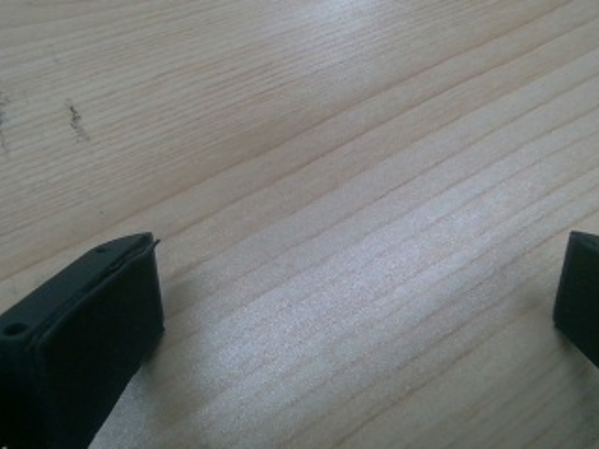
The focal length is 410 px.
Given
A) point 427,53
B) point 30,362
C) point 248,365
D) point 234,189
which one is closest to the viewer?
point 30,362

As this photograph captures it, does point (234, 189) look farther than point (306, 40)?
No

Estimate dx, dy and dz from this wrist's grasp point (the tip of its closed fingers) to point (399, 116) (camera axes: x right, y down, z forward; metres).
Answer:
(0.017, -0.040, 0.010)

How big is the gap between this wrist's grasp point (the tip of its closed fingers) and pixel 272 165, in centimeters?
3.3

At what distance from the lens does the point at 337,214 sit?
0.358ft

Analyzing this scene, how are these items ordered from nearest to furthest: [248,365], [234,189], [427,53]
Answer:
[248,365] → [234,189] → [427,53]

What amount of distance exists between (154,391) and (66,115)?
8.9 centimetres

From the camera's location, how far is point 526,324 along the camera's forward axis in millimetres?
94

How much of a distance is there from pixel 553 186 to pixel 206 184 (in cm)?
9.7

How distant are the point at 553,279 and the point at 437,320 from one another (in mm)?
32

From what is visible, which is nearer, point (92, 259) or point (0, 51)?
point (92, 259)

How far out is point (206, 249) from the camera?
0.106 metres

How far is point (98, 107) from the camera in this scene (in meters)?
0.129

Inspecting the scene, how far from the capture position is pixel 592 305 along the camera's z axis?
74 millimetres

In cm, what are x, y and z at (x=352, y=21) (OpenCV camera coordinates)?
(1.9, -7.2, 14.2)

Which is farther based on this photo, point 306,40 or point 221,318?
point 306,40

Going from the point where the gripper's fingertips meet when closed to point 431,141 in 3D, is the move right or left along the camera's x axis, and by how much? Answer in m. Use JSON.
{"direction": "right", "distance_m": 0.025}

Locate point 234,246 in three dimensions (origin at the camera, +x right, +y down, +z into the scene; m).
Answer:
(-0.017, 0.006, 0.106)

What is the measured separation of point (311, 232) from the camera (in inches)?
4.21

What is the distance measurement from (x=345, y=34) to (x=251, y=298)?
9.7cm

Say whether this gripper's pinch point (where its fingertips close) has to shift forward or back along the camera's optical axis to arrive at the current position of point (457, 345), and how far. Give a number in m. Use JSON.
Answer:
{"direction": "back", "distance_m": 0.020}

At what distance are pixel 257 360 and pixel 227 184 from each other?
48mm

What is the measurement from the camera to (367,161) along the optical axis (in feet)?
0.381

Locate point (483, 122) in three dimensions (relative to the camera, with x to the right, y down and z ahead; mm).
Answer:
(56, -31, 121)

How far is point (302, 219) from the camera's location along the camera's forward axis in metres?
0.109

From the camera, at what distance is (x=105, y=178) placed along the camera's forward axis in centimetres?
11.7

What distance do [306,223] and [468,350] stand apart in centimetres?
5.0
